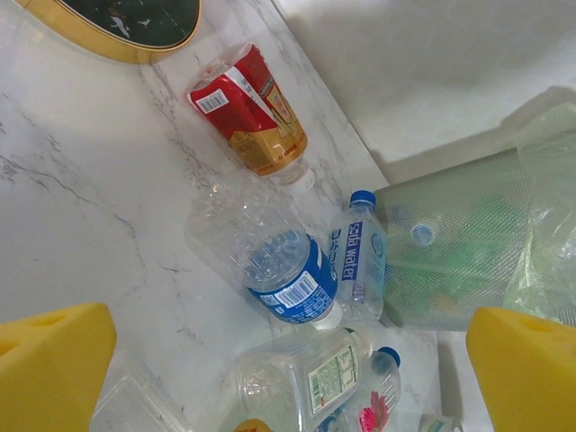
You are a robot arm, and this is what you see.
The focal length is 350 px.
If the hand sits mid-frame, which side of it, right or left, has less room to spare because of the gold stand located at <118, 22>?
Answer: Left.
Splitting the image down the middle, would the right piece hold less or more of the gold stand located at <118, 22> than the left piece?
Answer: Less.
